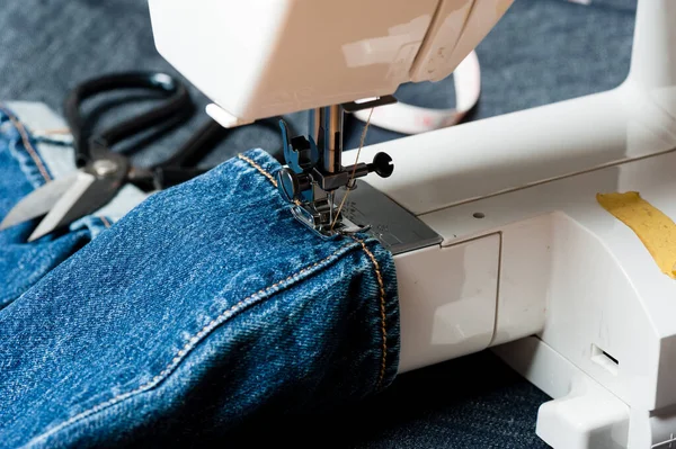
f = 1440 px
(1) Give me the range from the camera to the spot at pixel (232, 198). (Unit: metres)
Solution: 0.552 m.
(2) I'd like the distance from the camera to the metal scissor blade at (77, 203). (Unit: metres)
Solution: Looks like 0.685 m.
(3) Quick one: depth of the presser foot in metres?
Solution: Its depth is about 0.536 m.
(4) I'd like to know which is nearer the camera: the spot at pixel (462, 233) or the black scissor handle at (131, 125).
Solution: The spot at pixel (462, 233) is closer.
